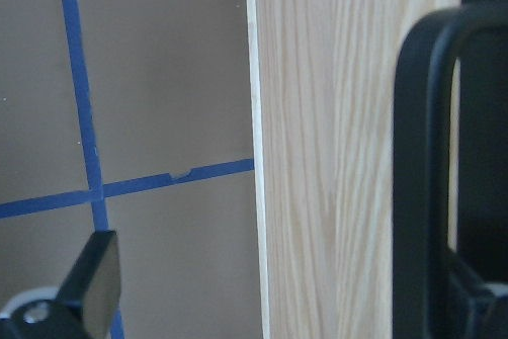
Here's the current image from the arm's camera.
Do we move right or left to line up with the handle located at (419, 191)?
right
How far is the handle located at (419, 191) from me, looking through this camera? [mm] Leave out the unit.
112
